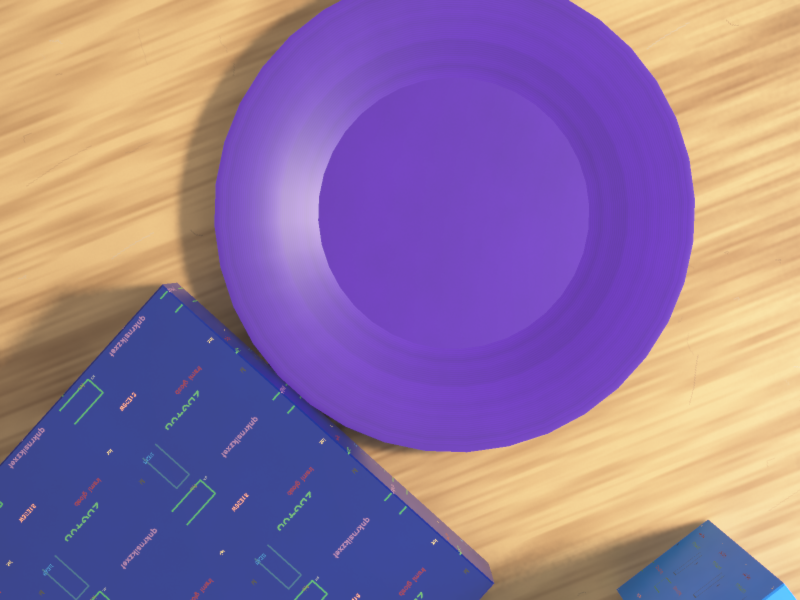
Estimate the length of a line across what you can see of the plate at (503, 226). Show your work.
Physical size ≈ 23.4 cm
Opposite edges: (215, 226), (693, 226)
Apparent size = 693 - 215 = 478 px
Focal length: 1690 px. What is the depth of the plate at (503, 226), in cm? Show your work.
Depth = focal length × physical size / apparent size = 1690 × 23.4 / 478 = 82.7 cm
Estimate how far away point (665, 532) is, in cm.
85.2
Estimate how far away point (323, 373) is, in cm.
83.4
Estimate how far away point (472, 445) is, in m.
0.831
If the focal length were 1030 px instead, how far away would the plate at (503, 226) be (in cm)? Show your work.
Depth = focal length × physical size / apparent size = 1030 × 23.4 / 478 = 50.4 cm
